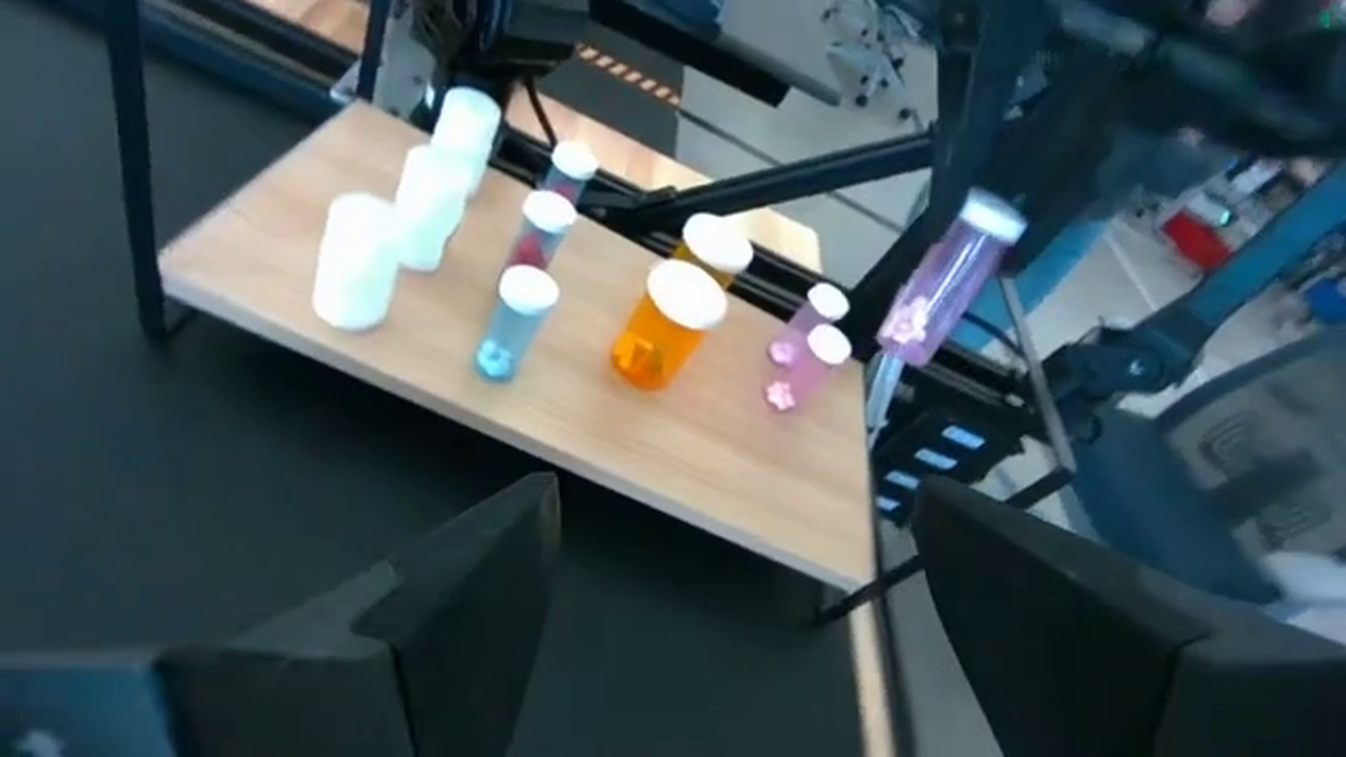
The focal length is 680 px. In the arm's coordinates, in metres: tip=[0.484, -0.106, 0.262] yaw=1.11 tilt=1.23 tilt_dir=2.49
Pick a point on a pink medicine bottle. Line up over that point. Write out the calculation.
Pink medicine bottle: at (941, 272)
Where the gripper would land: below the image
Gap right in the image ≈ 0.096 m
Gap up in the image ≈ 0.140 m
Image right, in the arm's axes = (cos(yaw), sin(yaw)) = (cos(1.11), sin(1.11)) = (0.445, 0.896)
Image up, in the arm's axes = (-sin(yaw), cos(yaw)) = (-0.896, 0.445)
Move = gap right × image right + gap up × image up = 0.096 × (0.445, 0.896) + 0.140 × (-0.896, 0.445) = (-0.083, 0.148) m
New position = tip + move = (0.484, -0.106) + (-0.083, 0.148) = (0.401, 0.042) m
Length of the move = √((-0.083)² + 0.148²) = 0.170 m
Already lined up (within 0.02 m)? 0.170 ≥ 0.02, so no
